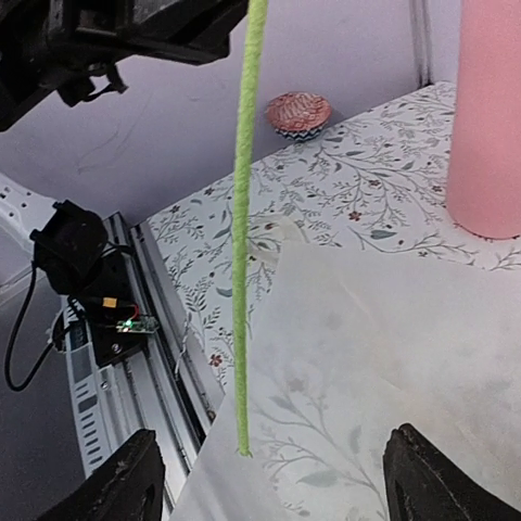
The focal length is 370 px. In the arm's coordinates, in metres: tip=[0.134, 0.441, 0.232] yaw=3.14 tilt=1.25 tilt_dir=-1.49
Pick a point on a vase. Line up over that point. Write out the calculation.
Vase: pixel (504, 113)
Where the gripper would land: (341, 514)
Error right in the picture ≈ 0.216 m
Error up in the picture ≈ 0.258 m
Picture right, in the arm's axes = (cos(yaw), sin(yaw)) = (cos(3.14), sin(3.14)) = (-1.000, 0.002)
Picture up, in the arm's axes = (-sin(yaw), cos(yaw)) = (-0.002, -1.000)
Move = error right × picture right + error up × picture up = 0.216 × (-1.000, 0.002) + 0.258 × (-0.002, -1.000) = (-0.217, -0.258) m
Target = tip + move = (0.134, 0.441) + (-0.217, -0.258) = (-0.083, 0.183) m
Distance to move = √((-0.217)² + (-0.258)²) = 0.337 m
Already lined up (within 0.02 m)? 0.337 ≥ 0.02, so no
